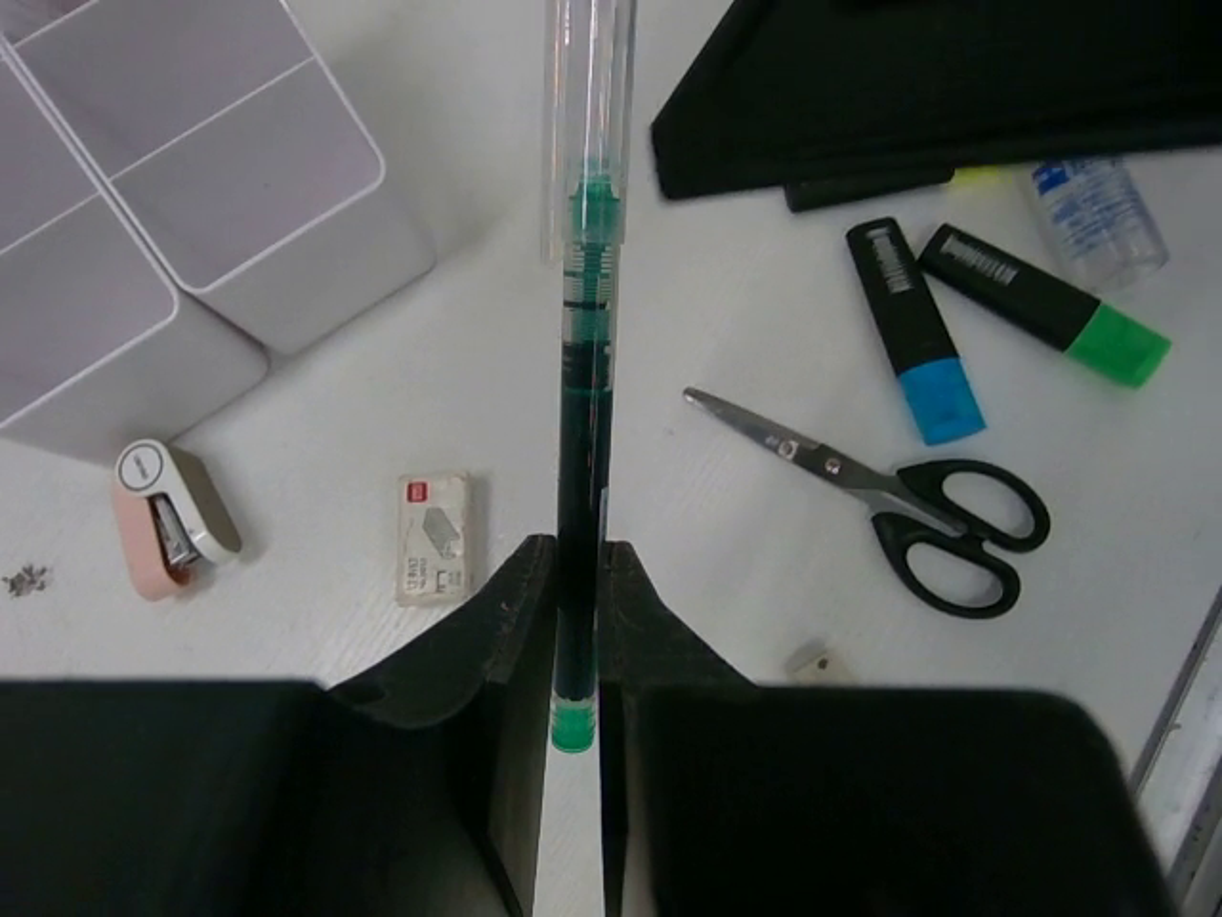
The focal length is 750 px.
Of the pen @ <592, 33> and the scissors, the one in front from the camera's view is the pen.
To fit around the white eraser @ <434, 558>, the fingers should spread 28 mm.
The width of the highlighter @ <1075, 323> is 24 mm.
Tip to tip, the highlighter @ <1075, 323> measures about 102 mm.
